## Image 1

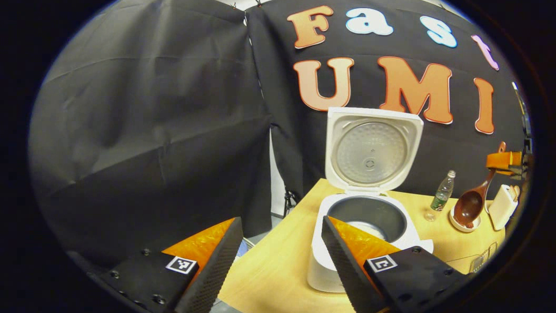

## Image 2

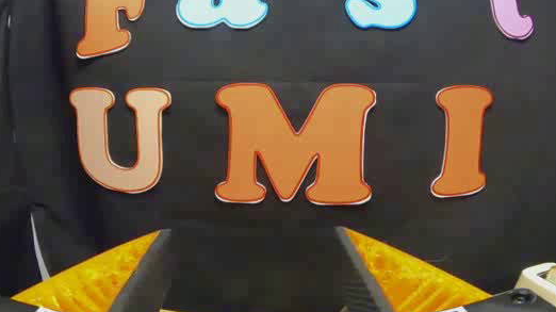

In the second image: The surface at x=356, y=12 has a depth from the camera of 73 cm.
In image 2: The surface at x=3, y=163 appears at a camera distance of 84 cm.
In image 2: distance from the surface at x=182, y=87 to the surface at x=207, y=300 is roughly 67 cm
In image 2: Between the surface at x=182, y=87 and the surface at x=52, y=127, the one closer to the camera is the surface at x=182, y=87.
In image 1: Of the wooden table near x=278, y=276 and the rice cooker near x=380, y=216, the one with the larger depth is the rice cooker.
